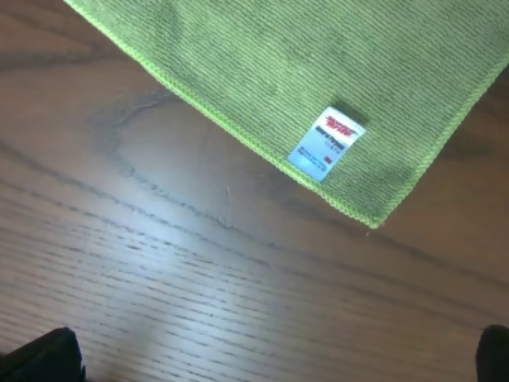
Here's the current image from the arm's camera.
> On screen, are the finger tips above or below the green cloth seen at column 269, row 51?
below
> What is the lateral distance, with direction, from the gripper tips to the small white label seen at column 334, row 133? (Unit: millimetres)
right by 30 mm
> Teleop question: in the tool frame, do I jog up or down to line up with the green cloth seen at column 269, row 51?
up
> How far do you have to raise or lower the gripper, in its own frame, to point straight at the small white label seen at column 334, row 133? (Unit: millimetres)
up by 20 mm
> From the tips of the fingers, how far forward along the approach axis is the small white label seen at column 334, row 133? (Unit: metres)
0.130 m
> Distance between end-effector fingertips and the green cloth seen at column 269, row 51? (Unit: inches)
6.0 in
